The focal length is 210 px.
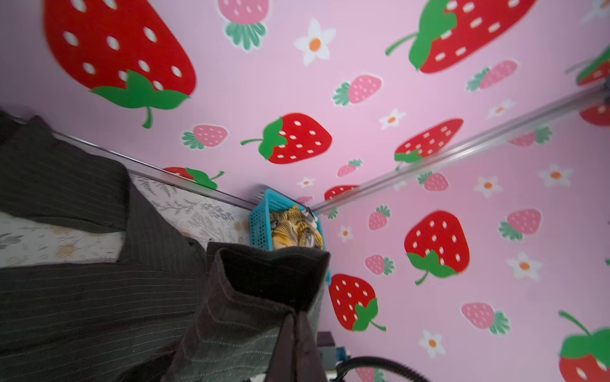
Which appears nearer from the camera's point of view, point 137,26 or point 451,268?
point 137,26

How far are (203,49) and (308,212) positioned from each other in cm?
57.3

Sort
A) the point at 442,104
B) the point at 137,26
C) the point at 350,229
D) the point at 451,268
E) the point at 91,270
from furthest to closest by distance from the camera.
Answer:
the point at 350,229
the point at 451,268
the point at 442,104
the point at 91,270
the point at 137,26

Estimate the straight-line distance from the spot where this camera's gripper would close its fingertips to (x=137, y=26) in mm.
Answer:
371

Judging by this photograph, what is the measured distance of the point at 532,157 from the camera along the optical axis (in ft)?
1.901

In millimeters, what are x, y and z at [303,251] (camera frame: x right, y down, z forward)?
(4, 26, 116)

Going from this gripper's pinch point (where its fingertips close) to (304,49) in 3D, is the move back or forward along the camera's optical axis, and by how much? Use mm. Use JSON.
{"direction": "forward", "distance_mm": 240}

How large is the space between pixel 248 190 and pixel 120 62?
1.382ft

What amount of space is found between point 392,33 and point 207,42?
0.923ft

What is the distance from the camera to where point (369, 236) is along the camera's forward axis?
769 mm

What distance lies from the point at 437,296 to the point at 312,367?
72.4 centimetres

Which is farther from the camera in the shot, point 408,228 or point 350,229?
point 350,229

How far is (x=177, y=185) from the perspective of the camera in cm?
51.8

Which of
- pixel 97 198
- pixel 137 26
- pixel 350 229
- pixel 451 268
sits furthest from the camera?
pixel 350 229

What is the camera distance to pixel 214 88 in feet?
1.188

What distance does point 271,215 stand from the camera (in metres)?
0.714

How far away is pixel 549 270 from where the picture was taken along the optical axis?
20.21 inches

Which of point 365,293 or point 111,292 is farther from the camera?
point 365,293

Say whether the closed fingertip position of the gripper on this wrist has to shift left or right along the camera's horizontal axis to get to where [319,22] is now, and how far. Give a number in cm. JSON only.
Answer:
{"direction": "right", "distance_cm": 3.5}

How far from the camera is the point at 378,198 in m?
0.782

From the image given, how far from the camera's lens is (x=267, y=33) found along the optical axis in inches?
11.99

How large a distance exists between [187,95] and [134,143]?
6.41 inches

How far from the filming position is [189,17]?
27.3cm

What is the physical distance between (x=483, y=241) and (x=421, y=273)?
0.182 metres

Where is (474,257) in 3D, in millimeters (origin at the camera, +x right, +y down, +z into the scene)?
(499, 148, 596)

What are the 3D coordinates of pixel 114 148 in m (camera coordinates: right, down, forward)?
(-0.362, -0.098, 0.425)

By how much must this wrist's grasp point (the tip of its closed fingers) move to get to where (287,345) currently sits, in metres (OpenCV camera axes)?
(-0.002, -0.005, -0.022)
